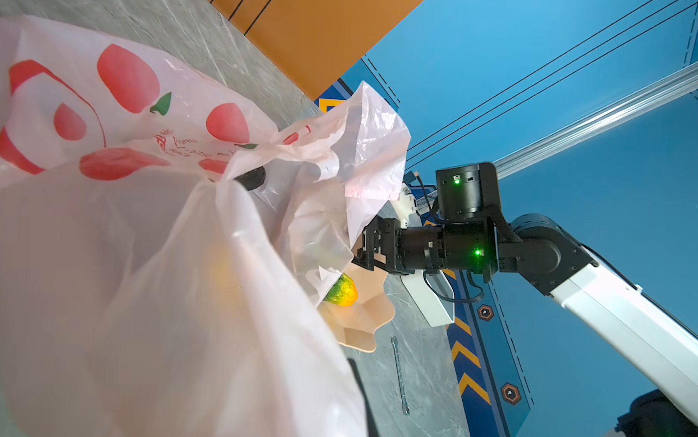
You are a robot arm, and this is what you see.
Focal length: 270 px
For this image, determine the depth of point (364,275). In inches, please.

About 20.1 in.

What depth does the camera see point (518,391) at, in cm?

About 71.5 cm.

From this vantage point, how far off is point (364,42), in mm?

About 597 mm.

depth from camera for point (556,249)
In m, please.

About 0.285 m.

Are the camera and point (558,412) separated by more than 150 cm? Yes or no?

No.

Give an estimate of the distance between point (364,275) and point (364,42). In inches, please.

About 18.5 in.

